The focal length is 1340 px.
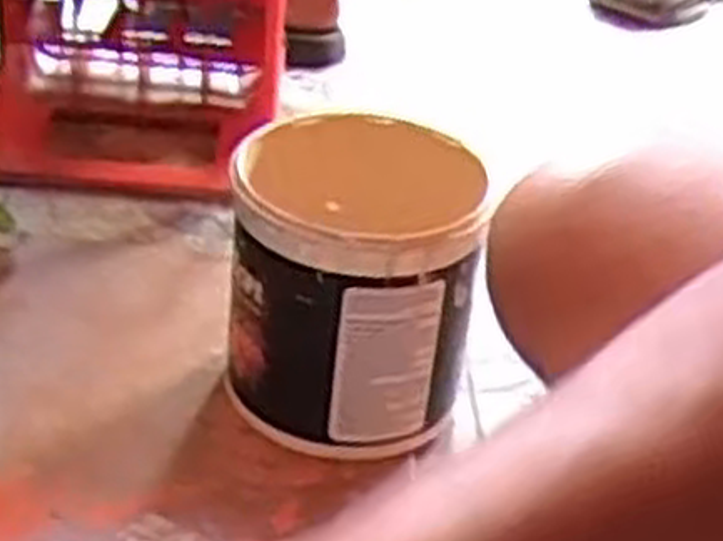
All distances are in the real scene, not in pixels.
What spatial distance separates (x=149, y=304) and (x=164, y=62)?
0.427 metres

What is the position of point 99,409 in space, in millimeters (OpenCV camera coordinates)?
(-188, 100, 954)

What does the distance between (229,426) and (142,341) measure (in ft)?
0.446

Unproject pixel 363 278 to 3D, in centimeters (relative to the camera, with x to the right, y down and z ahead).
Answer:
(0.1, 0.5, 85.0)

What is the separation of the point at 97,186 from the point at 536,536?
0.994 metres

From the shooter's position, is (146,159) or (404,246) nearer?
(404,246)

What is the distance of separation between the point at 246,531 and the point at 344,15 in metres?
0.863

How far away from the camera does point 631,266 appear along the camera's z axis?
0.541 meters

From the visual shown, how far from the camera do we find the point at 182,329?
104.3 cm

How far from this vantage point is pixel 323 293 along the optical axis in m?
0.862

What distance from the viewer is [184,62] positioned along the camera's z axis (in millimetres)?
1428

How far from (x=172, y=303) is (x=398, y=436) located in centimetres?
24.8

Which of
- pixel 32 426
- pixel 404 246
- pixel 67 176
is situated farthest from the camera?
pixel 67 176

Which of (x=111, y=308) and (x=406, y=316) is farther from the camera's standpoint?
(x=111, y=308)

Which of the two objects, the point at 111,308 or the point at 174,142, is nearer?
the point at 111,308

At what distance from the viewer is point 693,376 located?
318 mm

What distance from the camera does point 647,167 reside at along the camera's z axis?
0.556 meters

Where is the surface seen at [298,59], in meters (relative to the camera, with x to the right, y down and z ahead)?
(-0.070, -0.233, 1.477)

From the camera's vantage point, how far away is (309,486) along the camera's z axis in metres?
0.894

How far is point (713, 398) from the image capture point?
309 millimetres

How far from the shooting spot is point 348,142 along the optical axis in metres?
0.961

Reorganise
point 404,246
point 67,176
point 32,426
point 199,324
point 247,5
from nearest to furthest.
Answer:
point 404,246
point 32,426
point 199,324
point 67,176
point 247,5

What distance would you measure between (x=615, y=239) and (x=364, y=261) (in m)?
0.309
